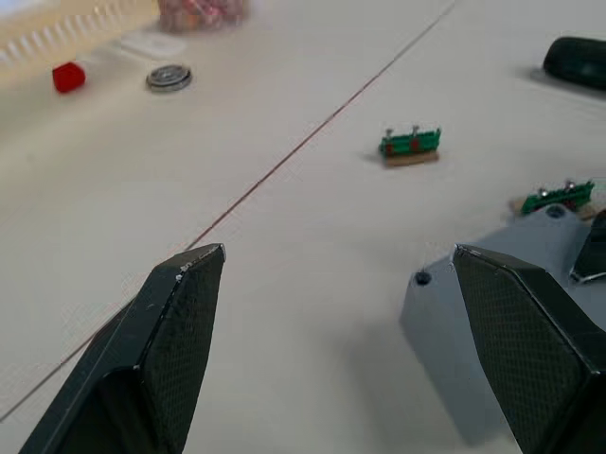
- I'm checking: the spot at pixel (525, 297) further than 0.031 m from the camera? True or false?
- True
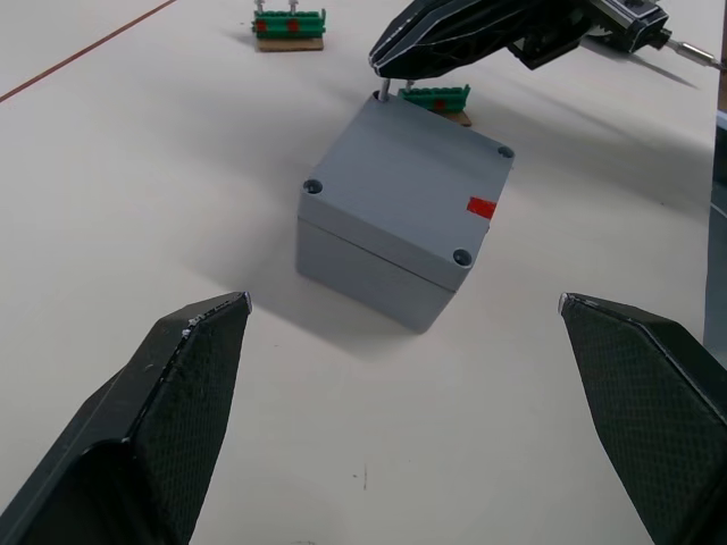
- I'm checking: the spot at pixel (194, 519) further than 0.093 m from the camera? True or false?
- False
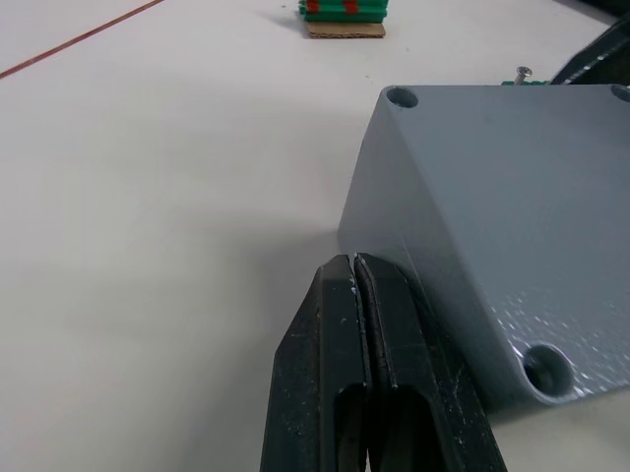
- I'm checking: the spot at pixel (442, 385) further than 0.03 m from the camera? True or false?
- True
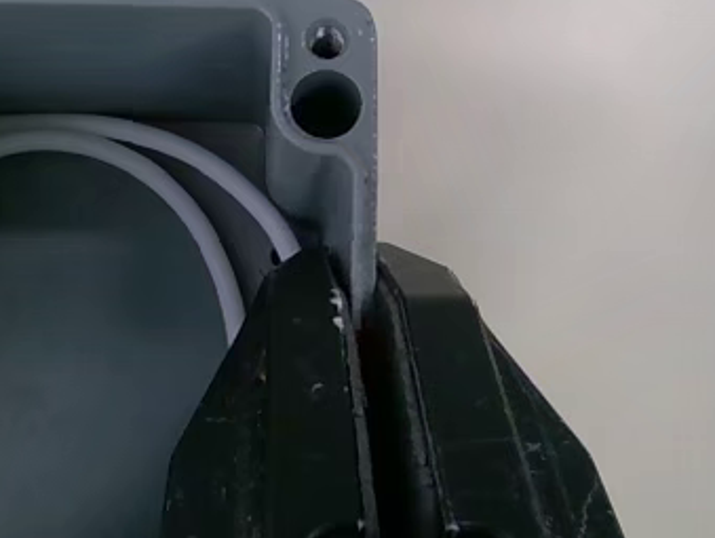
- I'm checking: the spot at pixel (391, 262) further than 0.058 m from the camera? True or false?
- True
